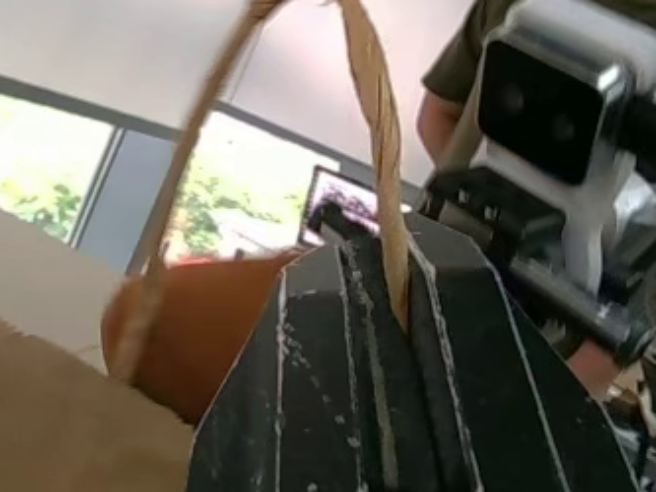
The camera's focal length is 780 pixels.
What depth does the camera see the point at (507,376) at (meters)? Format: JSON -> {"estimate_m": 0.065}
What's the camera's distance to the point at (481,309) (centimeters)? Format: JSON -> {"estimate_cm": 7.1}
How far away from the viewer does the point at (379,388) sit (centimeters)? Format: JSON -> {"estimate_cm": 6.5}
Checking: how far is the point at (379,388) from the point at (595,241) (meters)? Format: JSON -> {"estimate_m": 0.201}
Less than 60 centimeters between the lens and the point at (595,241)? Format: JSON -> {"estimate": true}
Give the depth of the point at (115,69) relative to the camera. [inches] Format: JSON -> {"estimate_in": 47.0}
